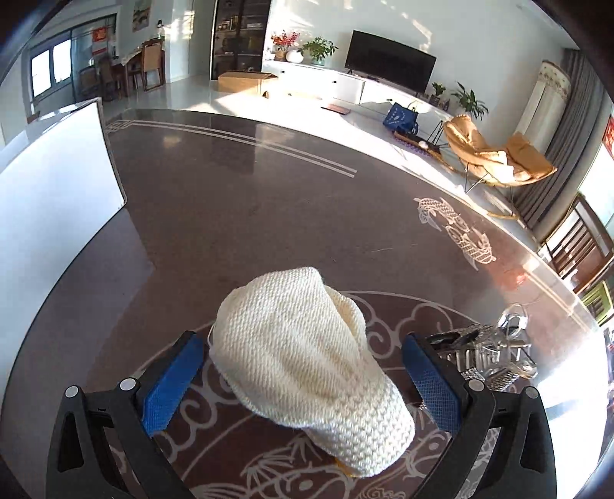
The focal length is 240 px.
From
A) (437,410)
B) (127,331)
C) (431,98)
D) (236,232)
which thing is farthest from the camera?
(431,98)

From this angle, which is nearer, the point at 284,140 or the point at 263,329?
the point at 263,329

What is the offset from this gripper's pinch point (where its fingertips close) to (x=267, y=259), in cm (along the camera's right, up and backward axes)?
(-2.2, 4.0, -2.5)

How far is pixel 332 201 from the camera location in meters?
0.203

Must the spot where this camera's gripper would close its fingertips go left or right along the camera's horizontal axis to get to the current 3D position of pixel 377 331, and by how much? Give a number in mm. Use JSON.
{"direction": "right", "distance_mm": 47}

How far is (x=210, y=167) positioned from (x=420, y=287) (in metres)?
0.217

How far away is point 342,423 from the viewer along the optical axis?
7.2cm

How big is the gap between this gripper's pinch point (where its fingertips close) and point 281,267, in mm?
43

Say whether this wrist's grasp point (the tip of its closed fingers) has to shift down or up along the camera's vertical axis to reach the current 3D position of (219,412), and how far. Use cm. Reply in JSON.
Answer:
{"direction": "down", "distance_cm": 3.7}

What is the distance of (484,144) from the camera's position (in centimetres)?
119.4

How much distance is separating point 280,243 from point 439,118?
2.555 meters

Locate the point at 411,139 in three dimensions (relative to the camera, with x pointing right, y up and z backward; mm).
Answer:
(961, 1102, -1684)

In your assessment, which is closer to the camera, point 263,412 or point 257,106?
point 263,412

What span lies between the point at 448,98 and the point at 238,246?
2775mm

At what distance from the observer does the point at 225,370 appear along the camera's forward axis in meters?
0.075

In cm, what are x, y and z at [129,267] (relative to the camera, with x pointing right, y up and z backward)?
(-11.8, -0.1, -13.3)

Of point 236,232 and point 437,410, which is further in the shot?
point 236,232

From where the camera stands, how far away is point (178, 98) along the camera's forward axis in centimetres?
201.7

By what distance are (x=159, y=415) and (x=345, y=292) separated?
0.403 feet

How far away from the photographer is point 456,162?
5.494 ft

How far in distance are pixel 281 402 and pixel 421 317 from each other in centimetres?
11.7

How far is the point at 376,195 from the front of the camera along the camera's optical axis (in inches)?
8.69

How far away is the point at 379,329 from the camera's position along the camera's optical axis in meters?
0.136

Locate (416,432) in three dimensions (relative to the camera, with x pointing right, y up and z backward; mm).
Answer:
(66, -94, -99)

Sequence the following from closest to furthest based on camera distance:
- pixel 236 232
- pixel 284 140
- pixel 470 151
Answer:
pixel 236 232, pixel 284 140, pixel 470 151

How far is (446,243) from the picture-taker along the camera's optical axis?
0.651 ft

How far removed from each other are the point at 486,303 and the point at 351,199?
15.8 centimetres
